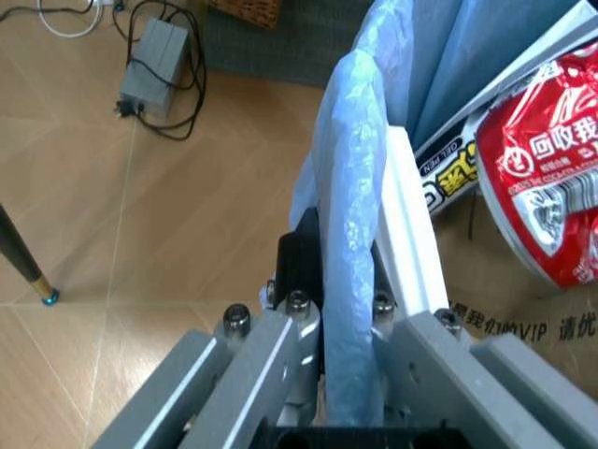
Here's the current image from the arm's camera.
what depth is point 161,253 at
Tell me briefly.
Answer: Estimated at 78.9 cm.
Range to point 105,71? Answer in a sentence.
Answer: The camera is 92.3 cm from point 105,71.
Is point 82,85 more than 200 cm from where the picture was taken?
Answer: no
